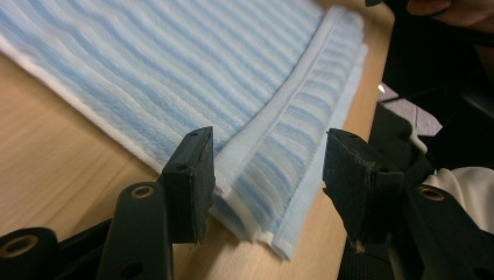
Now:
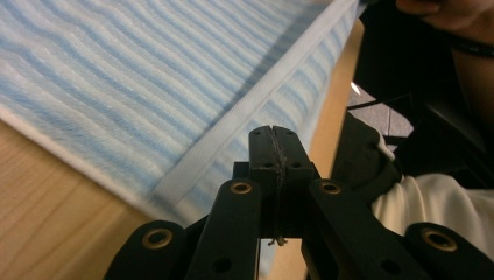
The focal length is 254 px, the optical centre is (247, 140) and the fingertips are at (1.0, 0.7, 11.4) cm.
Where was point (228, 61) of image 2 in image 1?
[259, 50]
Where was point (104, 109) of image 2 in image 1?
[140, 84]
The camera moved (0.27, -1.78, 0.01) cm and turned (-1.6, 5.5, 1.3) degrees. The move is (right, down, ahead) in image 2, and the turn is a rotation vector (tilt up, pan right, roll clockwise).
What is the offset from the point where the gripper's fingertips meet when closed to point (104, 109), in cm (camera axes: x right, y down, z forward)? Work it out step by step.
Same point in image 1: (140, 84)
Lens distortion: small
With the camera's turn undone = (140, 84) rotated by (1.6, -5.5, -1.3) degrees = (108, 77)
Disparity in y = 77 - 109 = -32 px
Pixels from centre = 77 - 140 = -63 px
Depth = (focal length × move down - pixels from centre × move ahead) / disparity = (254 × (-1.78) - (-63) × 0.01) / (-32) = (-452.12 - (-0.63)) / (-32) = -451.49 / (-32) = 14.1 cm
Right of the camera = (x - centre x) × depth / focal length = (104 - 247) × 14.1 / 254 = -7.9 cm
Down from the camera = (y - centre y) × depth / focal length = (109 - 140) × 14.1 / 254 = -1.7 cm
From the fingertips = (right, down, depth) - fingertips = (-7.9, -1.7, 14.1) - (1.0, 0.7, 11.4) = (-8.9, -2.4, 2.7) cm
Between the fingers? no
